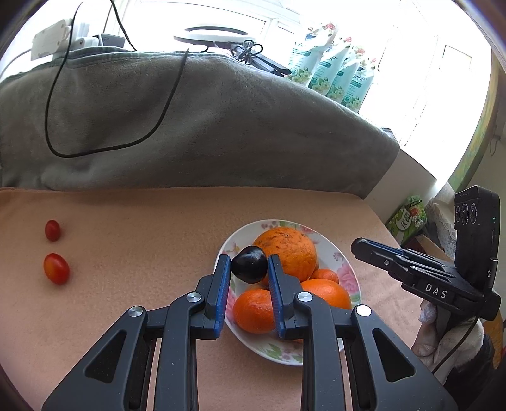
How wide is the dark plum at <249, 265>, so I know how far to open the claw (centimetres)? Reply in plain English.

A gripper closing on the dark plum at <249, 265> needs an opening of about 2.3 centimetres.

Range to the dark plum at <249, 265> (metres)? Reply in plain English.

The range from the camera to the dark plum at <249, 265> is 0.113 metres.

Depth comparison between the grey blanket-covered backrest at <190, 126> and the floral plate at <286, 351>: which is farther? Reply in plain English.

Of the grey blanket-covered backrest at <190, 126> and the floral plate at <286, 351>, the more remote from the camera is the grey blanket-covered backrest.

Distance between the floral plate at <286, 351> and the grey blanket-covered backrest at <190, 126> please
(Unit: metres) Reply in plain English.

Going straight from the floral plate at <286, 351> to the grey blanket-covered backrest at <190, 126> covers 0.251 metres.

